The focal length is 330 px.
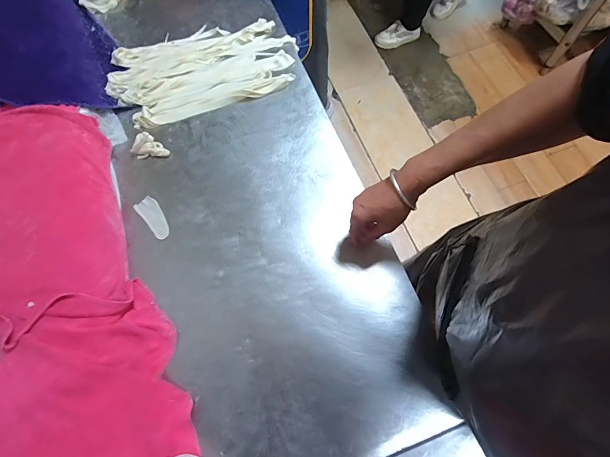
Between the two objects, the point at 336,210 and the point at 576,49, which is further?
the point at 576,49

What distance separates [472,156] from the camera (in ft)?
1.290

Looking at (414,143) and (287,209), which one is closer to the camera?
(287,209)

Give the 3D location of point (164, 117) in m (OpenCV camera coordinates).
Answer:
(-0.284, -0.224, 0.675)

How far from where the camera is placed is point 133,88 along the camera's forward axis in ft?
2.282

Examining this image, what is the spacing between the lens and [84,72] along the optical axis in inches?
27.28

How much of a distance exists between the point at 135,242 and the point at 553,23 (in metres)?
2.169

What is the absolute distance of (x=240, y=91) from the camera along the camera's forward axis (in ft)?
2.244

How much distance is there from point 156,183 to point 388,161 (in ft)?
3.973

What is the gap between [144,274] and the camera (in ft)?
1.881

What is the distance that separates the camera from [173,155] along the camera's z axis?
652mm

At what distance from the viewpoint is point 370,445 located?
485mm

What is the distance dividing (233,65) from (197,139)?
193 millimetres

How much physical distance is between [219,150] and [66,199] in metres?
0.267

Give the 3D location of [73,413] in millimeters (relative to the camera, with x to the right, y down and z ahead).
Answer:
(-297, 238, 429)

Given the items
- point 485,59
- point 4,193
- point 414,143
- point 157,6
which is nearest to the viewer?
point 4,193

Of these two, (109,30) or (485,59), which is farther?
(485,59)

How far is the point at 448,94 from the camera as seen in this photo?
1745 millimetres

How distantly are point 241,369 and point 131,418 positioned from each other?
156mm

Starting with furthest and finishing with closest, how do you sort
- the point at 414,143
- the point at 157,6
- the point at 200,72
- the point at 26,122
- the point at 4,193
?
the point at 414,143, the point at 157,6, the point at 200,72, the point at 26,122, the point at 4,193

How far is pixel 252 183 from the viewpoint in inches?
24.69

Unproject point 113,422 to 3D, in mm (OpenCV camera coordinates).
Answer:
(-252, 255, 440)

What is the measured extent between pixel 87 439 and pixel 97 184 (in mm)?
390
